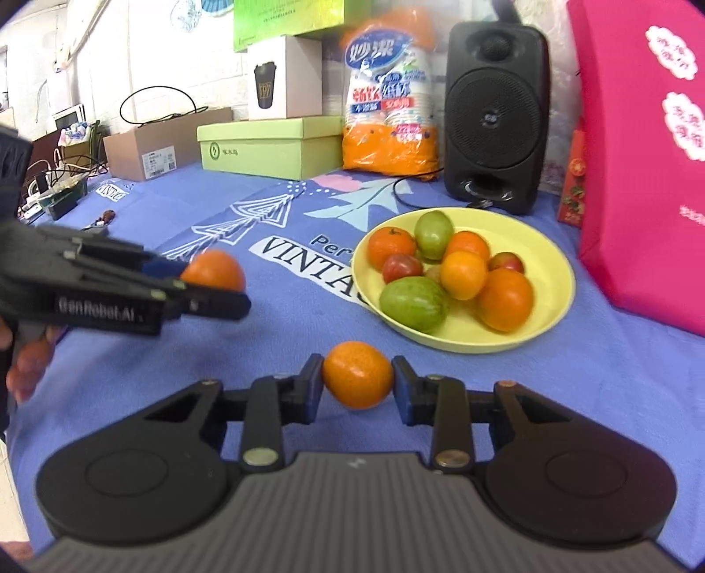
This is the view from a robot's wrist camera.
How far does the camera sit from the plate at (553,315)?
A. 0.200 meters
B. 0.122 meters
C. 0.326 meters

A

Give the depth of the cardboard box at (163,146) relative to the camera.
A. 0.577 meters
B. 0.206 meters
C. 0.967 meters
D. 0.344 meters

A

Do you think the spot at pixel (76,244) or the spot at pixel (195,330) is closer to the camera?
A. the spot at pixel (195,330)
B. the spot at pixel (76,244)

B

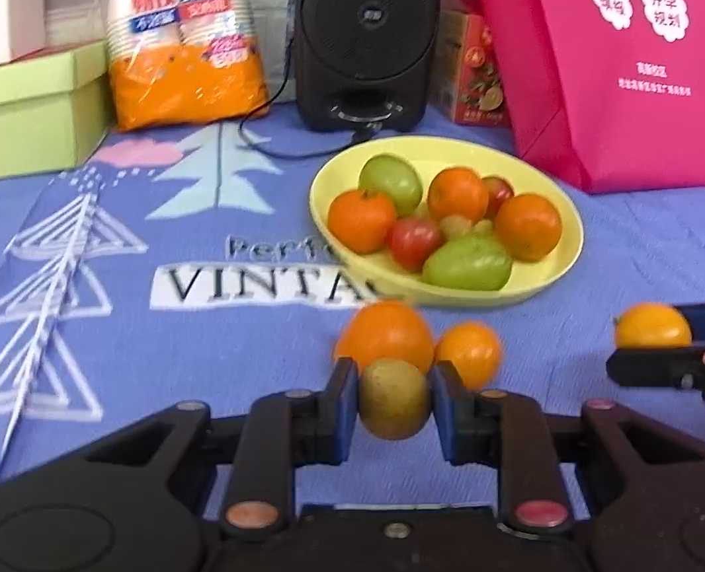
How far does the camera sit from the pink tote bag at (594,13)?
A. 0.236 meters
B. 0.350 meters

B

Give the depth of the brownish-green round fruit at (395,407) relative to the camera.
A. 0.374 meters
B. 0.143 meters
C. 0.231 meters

B

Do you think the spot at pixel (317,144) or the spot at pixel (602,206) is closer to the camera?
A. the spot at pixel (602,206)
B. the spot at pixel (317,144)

A

